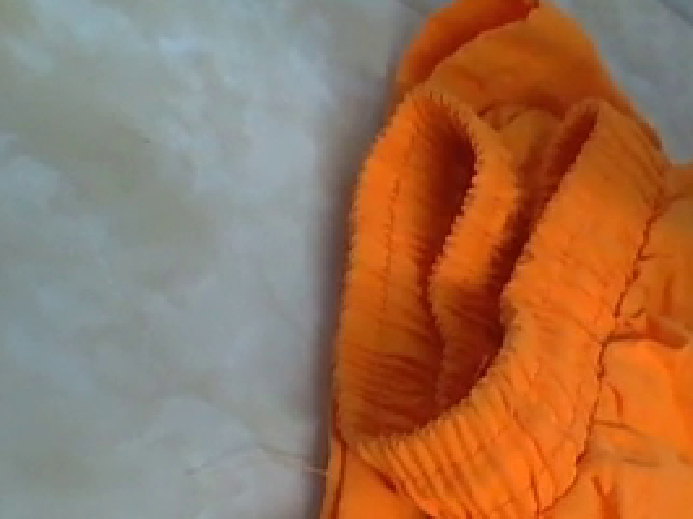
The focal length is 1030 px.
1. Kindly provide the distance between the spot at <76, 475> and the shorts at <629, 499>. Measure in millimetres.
151
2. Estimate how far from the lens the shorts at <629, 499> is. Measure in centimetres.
28.3
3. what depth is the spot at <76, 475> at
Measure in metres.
0.247
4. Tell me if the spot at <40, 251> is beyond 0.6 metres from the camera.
Nope
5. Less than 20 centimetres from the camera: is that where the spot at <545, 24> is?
Nope
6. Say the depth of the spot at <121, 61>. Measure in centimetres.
31.4
